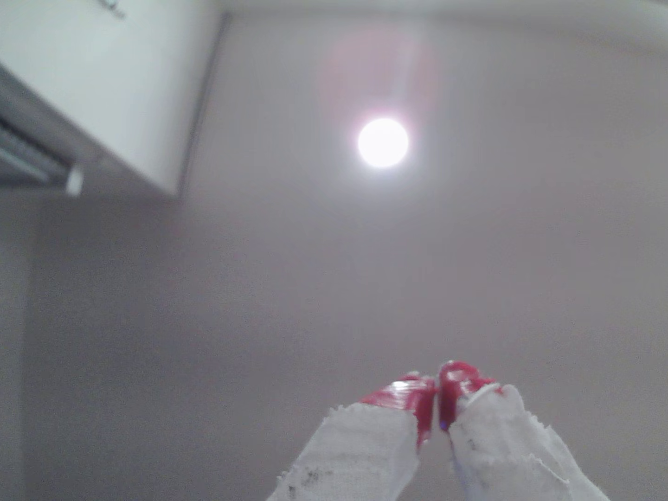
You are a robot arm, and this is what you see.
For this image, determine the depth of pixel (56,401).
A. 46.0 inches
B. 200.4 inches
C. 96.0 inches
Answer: A
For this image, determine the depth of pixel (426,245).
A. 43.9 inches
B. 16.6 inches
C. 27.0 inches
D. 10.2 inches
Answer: A
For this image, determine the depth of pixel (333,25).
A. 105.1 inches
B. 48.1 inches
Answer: B
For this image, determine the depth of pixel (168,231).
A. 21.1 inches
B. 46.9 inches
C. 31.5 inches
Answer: B
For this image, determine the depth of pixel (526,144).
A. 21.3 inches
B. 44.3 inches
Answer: B
